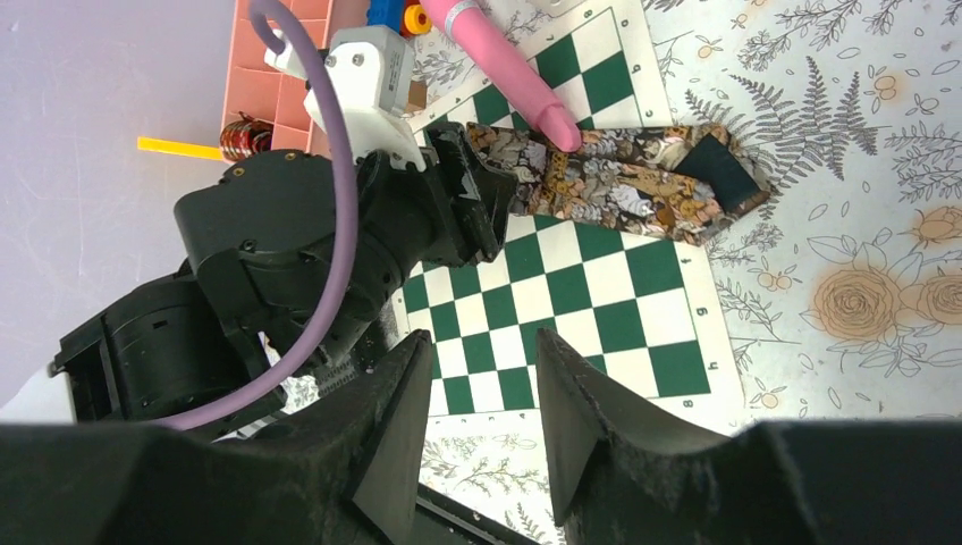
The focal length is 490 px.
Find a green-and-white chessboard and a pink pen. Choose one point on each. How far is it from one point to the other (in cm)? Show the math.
Green-and-white chessboard: at (596, 283), depth ≈ 38.9 cm
Pink pen: at (479, 28), depth ≈ 41.9 cm
Gap across the image ≈ 23.7 cm
Depth gap = 41.9 - 38.9 = 3.0 cm
Total distance = sqrt(gap across the image^2 + depth gap^2) = sqrt(23.7^2 + 3.0^2) = 23.9 cm
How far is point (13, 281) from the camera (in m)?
0.61
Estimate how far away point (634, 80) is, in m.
0.36
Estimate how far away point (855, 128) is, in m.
0.28
